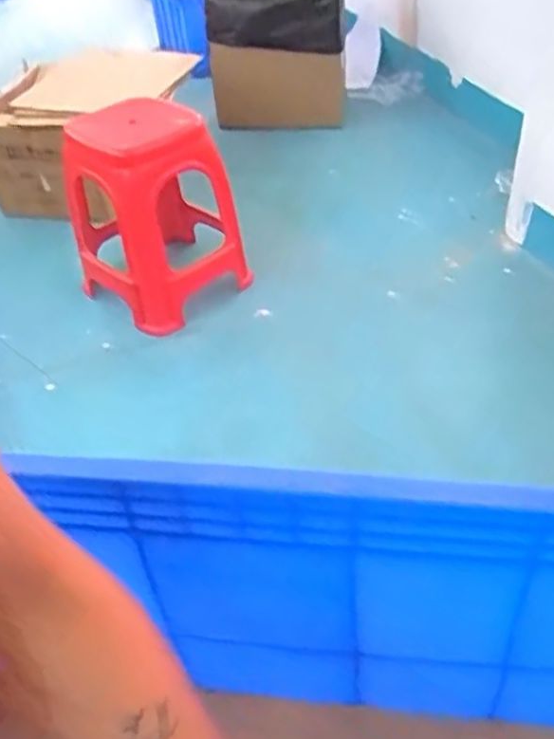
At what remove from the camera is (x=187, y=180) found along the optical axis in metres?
1.975

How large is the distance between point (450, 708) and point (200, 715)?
262 millimetres

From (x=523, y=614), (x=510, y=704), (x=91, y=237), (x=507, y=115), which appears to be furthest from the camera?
(x=507, y=115)

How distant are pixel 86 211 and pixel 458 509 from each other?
1785mm

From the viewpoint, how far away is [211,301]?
1.933m

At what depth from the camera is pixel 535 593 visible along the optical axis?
408 millimetres

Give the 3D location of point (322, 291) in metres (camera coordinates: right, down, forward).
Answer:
(0.135, -0.229, 2.059)

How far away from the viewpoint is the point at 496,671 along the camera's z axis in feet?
1.553

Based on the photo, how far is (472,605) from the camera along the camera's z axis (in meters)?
0.426

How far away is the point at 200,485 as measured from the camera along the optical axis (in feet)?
1.322

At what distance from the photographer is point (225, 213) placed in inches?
73.53

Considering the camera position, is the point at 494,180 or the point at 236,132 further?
the point at 236,132

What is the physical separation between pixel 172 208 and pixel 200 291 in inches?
13.30

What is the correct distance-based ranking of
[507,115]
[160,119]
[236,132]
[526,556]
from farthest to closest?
[236,132], [507,115], [160,119], [526,556]

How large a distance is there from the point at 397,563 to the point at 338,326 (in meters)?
1.604

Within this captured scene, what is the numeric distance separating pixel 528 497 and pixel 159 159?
1577mm

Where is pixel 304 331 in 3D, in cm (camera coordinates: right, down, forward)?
(7.9, -10.8, 199.0)

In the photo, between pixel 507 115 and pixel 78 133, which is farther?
pixel 507 115

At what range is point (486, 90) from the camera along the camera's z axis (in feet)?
8.035

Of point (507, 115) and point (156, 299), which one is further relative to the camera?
point (507, 115)

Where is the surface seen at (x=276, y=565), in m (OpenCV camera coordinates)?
(0.000, 0.123, 0.420)

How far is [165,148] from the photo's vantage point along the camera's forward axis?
175.3 cm

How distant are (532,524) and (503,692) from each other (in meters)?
0.207
